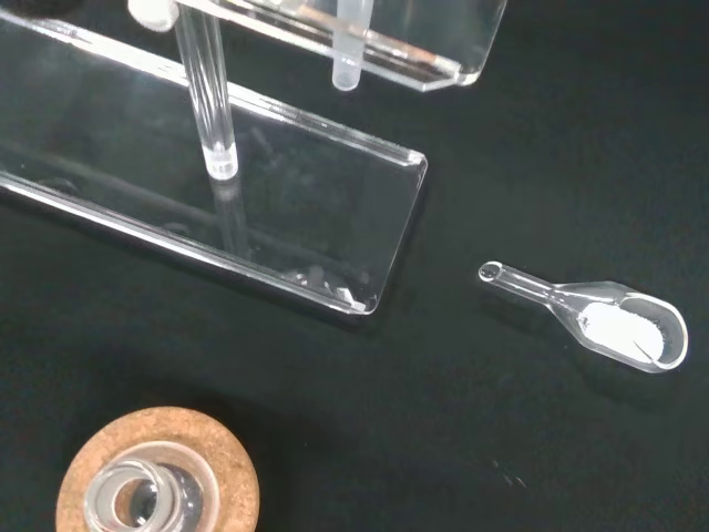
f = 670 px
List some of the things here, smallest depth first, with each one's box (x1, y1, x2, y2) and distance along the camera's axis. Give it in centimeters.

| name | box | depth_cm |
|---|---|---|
| plastic centrifuge tube | [332, 0, 373, 91] | 17.4 |
| round bottom glass flask | [83, 441, 219, 532] | 22.1 |
| white powder | [578, 303, 665, 362] | 33.9 |
| clear glass scoop | [479, 262, 688, 372] | 33.9 |
| clear test tube rack | [0, 0, 505, 316] | 35.0 |

